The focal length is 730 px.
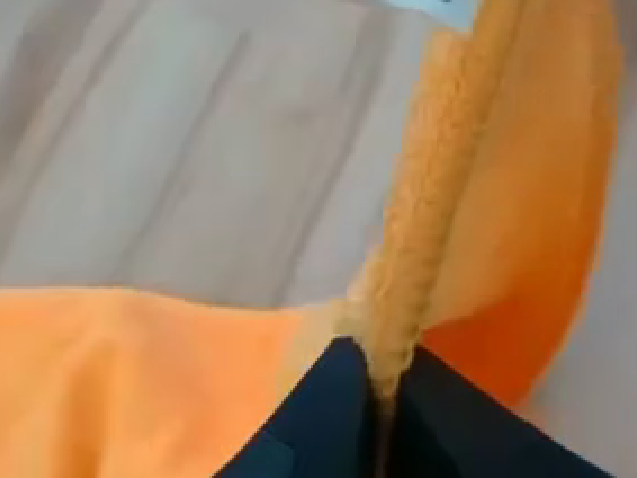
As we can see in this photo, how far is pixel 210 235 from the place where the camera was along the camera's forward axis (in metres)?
0.314

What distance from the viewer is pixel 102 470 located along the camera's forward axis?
10.67 inches

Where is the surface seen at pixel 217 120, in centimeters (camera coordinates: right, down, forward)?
(-4.6, -5.3, 33.0)

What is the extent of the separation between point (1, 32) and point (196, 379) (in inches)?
8.16

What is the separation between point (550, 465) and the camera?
0.066 metres

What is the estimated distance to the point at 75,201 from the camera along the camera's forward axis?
326 mm

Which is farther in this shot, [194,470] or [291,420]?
[194,470]

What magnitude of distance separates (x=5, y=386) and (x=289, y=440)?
9.91 inches

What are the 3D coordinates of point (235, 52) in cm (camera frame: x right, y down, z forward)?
(-3.9, -8.6, 33.9)

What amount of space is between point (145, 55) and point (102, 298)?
0.399 ft

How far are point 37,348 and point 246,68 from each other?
0.153 m

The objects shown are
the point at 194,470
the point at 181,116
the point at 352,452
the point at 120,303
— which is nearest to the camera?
the point at 352,452

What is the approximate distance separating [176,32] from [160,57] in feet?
0.048

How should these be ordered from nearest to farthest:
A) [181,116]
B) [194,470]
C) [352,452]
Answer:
1. [352,452]
2. [194,470]
3. [181,116]

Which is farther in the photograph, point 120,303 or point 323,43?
point 323,43

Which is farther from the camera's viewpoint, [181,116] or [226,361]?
[181,116]

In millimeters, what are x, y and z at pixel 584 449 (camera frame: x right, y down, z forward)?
(98, 78, 271)

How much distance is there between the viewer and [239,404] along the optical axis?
0.911ft

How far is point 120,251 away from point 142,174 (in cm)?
3.6

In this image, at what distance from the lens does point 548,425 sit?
0.902 ft

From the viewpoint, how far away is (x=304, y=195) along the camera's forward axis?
0.314 m

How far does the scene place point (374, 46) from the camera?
0.331 metres

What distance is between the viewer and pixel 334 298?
298 millimetres
